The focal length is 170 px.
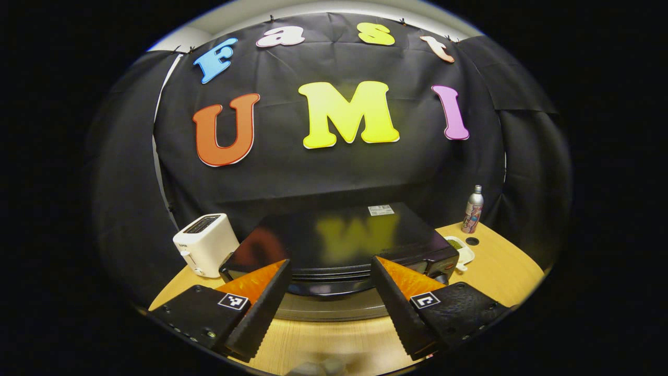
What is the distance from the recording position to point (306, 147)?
0.499m

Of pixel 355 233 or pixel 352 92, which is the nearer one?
pixel 355 233

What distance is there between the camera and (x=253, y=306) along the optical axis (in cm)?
6.2

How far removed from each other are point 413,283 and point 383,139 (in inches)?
20.02

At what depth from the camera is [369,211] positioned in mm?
307

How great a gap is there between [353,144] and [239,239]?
1.869 feet

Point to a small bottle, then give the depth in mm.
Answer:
(474, 209), 374 mm

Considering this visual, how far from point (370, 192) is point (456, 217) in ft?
1.461

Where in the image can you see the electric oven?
(338,245)

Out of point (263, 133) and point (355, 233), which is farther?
point (263, 133)

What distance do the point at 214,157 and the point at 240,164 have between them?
0.124 meters

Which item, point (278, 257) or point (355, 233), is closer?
point (278, 257)

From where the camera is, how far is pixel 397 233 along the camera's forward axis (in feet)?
0.720

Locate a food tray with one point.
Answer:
[461, 251]

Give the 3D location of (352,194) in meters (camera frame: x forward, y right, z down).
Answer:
(0.529, 0.065, 0.010)

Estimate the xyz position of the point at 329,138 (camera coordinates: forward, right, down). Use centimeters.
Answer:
(49.8, -0.8, -18.9)

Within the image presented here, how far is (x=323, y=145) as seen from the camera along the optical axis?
500mm

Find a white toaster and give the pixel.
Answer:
[204,245]

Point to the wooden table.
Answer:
(334, 339)

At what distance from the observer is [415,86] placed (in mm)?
476

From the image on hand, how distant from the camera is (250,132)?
48.1cm

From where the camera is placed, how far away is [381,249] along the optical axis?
0.620 ft
